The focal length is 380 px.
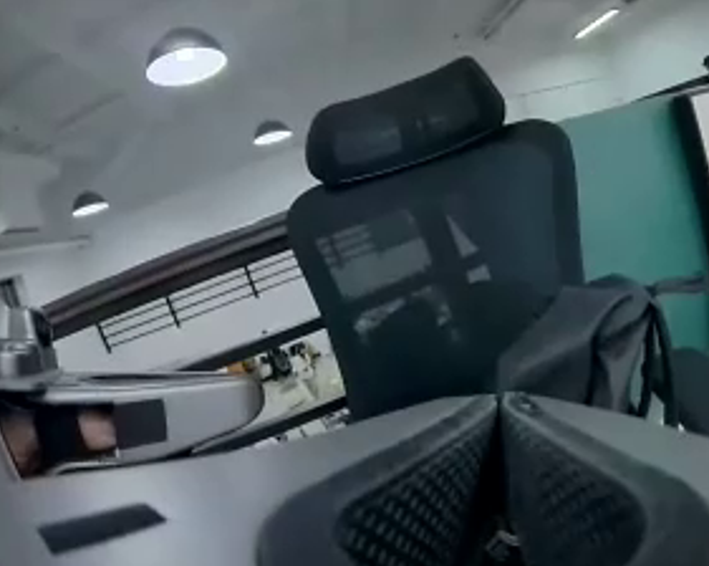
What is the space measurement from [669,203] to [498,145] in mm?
584

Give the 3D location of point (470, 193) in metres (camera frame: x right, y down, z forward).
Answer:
(0.186, -0.147, 0.597)

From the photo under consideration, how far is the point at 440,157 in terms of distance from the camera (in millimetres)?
621

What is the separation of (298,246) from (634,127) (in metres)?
0.817

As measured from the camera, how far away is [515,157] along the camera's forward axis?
555 millimetres

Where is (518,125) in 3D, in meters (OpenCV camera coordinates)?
(0.259, -0.260, 0.550)

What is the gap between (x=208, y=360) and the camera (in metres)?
0.828

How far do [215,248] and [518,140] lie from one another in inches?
23.67

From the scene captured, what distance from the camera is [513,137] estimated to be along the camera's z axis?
555 mm

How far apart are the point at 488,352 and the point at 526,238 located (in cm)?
19.8

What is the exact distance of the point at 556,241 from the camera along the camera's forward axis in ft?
1.769

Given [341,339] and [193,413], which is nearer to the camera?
[193,413]

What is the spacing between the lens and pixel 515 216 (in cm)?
56.6

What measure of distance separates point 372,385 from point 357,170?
37.0 cm

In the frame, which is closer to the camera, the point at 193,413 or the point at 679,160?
the point at 193,413

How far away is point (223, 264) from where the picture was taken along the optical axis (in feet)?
2.586

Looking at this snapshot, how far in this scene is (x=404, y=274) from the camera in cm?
64.8

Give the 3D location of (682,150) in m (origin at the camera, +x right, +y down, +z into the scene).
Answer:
(0.836, -0.331, 0.699)

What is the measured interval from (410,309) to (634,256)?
0.593 m

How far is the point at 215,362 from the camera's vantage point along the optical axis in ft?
2.732
